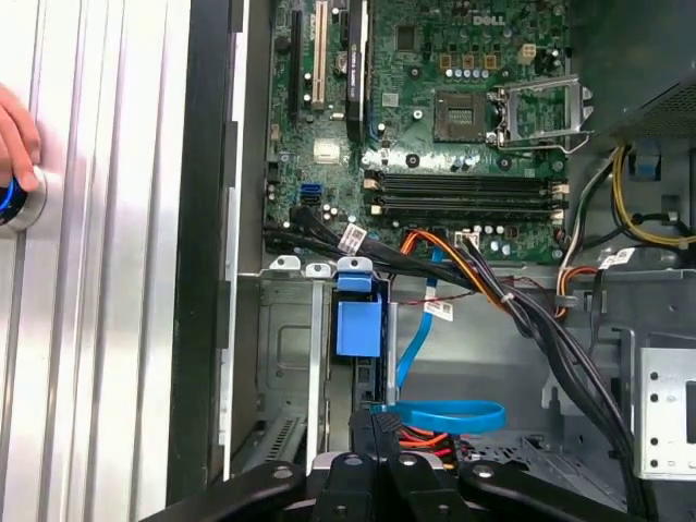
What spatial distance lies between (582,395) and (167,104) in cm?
39.1

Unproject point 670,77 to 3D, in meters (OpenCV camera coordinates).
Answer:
(0.184, -0.104, 0.246)

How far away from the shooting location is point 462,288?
32.0cm

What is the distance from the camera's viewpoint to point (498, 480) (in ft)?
0.35

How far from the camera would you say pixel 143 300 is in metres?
0.38

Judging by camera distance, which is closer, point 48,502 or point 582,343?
point 582,343

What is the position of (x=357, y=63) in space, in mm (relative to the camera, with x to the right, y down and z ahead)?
(7, -132, 291)

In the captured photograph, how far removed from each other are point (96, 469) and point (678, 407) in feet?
1.39

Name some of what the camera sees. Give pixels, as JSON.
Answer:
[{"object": "blue-ringed button", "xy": [11, 205]}, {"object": "blue looped cable", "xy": [446, 415]}]

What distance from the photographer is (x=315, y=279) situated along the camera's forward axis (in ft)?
0.71

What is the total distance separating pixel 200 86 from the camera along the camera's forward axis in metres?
0.20

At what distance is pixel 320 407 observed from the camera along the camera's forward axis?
0.21 metres

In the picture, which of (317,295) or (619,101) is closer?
(317,295)

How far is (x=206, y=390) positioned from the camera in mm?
194

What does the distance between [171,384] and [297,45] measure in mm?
291

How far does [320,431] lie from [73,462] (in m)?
0.29

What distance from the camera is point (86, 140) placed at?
38.5 centimetres

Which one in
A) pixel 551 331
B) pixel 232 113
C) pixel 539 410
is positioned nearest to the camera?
pixel 232 113
